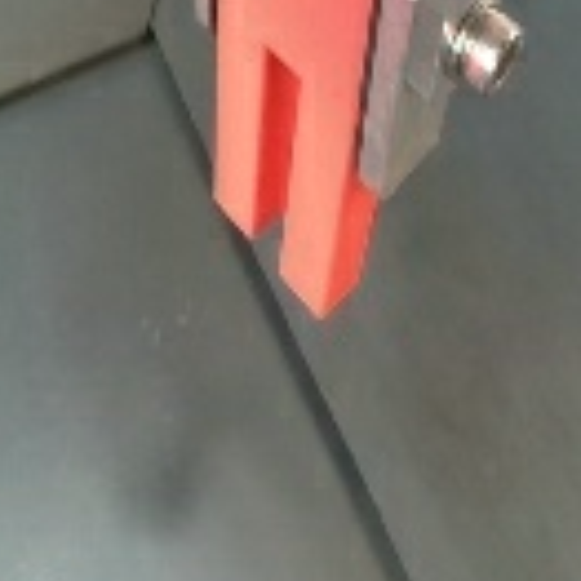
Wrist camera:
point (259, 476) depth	30.4 cm
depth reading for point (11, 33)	35.6 cm
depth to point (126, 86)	38.2 cm
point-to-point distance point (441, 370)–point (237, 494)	9.4 cm
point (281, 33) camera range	13.5 cm
